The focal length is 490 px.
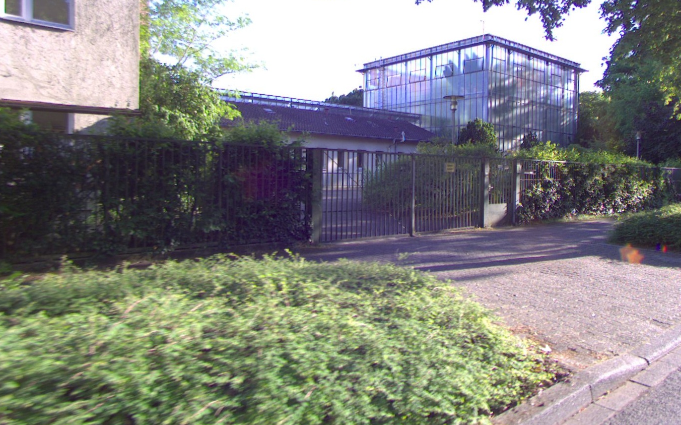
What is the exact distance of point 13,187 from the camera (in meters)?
6.07

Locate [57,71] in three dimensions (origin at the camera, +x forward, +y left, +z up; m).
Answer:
(10.85, 6.16, 2.97)

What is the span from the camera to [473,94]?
127 ft

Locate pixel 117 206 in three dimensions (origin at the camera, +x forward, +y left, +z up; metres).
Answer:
(6.80, 3.00, 0.08)

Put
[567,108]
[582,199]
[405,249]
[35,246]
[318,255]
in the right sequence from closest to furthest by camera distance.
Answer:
[35,246], [318,255], [405,249], [582,199], [567,108]

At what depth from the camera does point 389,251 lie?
8.23m

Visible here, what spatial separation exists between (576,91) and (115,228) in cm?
4827

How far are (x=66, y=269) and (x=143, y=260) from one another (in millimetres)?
924

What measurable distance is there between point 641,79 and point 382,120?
20963mm

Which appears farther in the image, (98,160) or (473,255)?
(473,255)

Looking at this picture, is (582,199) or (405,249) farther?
(582,199)

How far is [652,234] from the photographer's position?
30.9ft

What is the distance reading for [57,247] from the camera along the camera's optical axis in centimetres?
660

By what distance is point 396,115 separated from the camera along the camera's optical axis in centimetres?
4101

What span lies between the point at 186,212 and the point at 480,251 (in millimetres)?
4980

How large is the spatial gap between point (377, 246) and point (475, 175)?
4042mm

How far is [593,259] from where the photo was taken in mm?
7937

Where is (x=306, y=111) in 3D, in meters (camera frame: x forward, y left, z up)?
(33.94, 2.35, 6.73)

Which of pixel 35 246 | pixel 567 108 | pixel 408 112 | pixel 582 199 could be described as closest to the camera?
pixel 35 246

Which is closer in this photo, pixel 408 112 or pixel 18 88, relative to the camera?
pixel 18 88

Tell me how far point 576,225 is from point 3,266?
1203 centimetres

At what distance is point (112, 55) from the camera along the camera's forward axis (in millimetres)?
11485

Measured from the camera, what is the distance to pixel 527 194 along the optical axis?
511 inches
